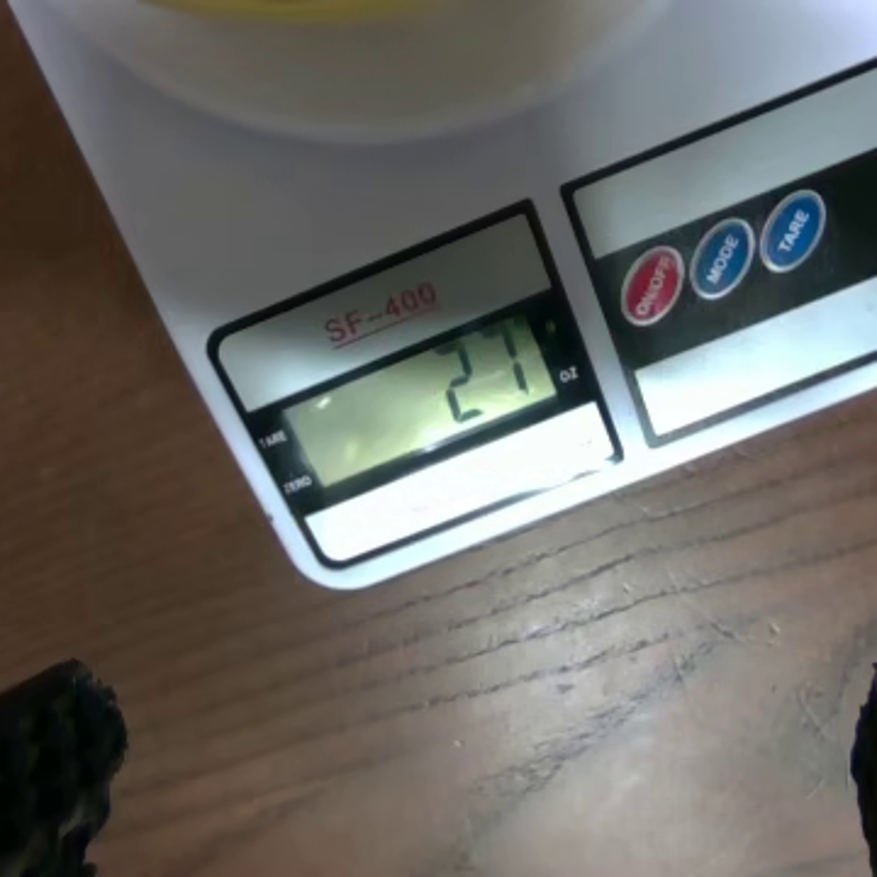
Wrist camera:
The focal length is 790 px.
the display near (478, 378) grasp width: 2 centimetres
